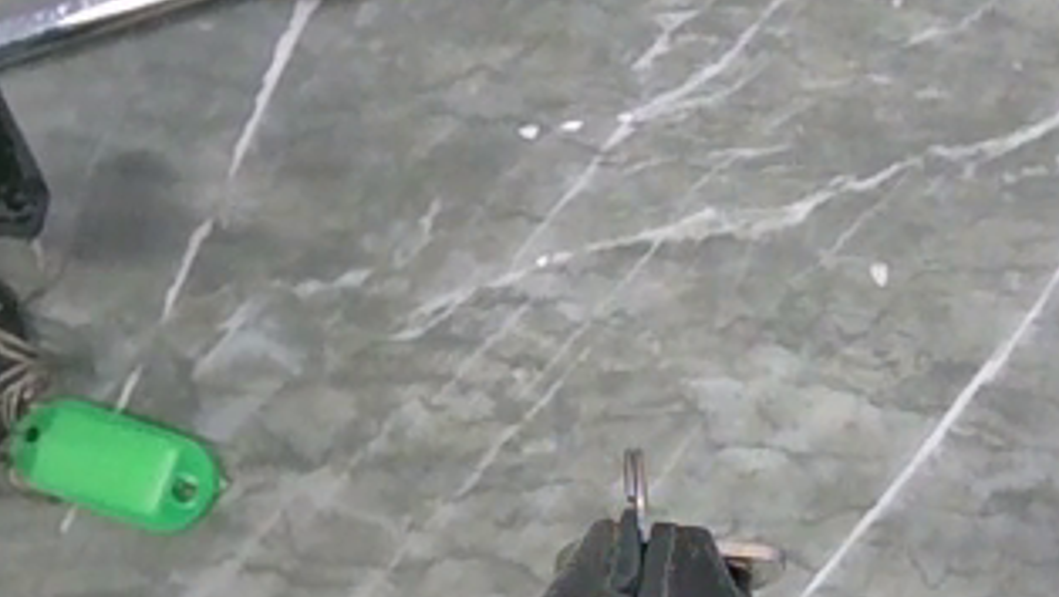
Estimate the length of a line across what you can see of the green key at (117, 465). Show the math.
Real span ≈ 5.0 cm
Edges: (18, 432), (216, 498)
Span in the image = √((216 − 18)² + (498 − 432)²) = 209 px
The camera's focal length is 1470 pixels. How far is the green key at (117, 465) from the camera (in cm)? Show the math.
Distance = focal length × real span / span in the image = 1470 × 5.0 / 209 = 35.2 cm
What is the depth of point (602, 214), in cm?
35.2
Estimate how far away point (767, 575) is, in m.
0.32
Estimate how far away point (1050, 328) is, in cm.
33.4
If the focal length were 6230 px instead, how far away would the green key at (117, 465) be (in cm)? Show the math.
Distance = focal length × real span / span in the image = 6230 × 5.0 / 209 = 149.0 cm
